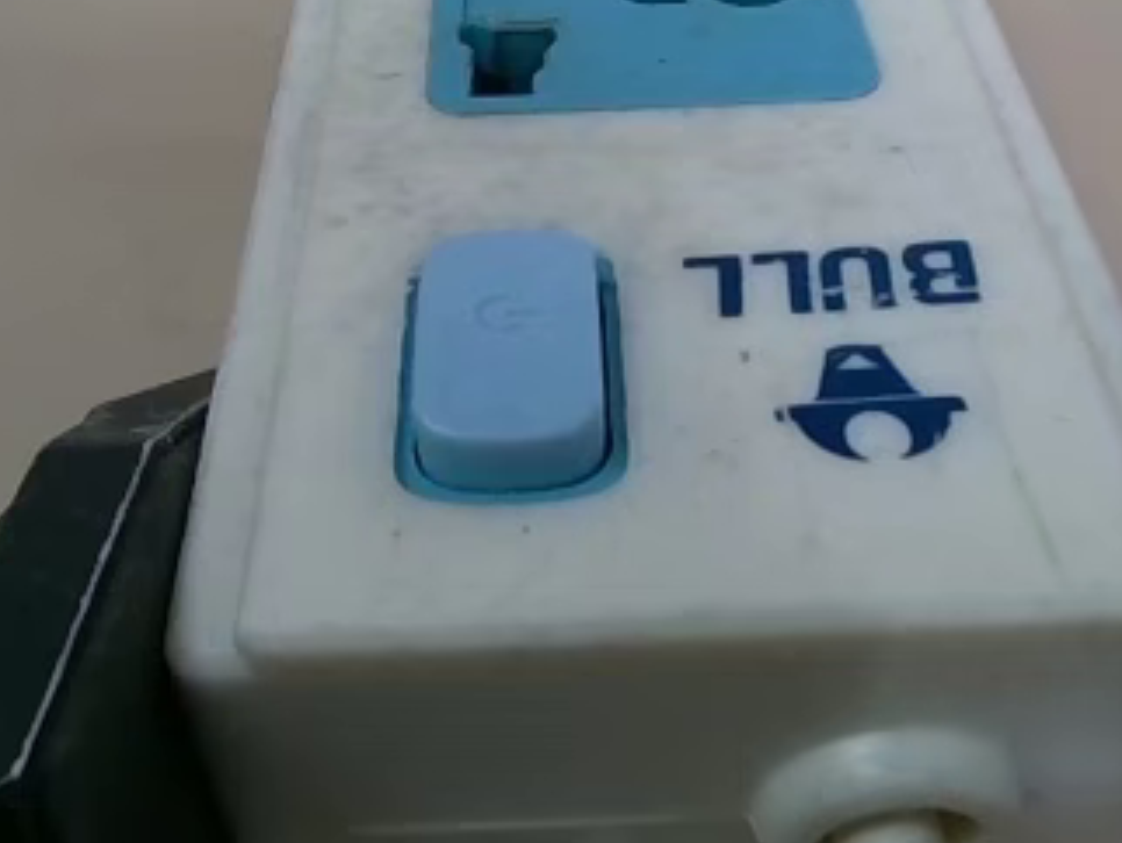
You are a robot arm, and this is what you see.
Q: Would sliding the white charger a little rightward in the image bring it nearer to the blue switch?
A: no
Q: If a text caption were centered exactly between the blue switch and the white charger, on which side of the caption would the white charger be: left or right?
A: right
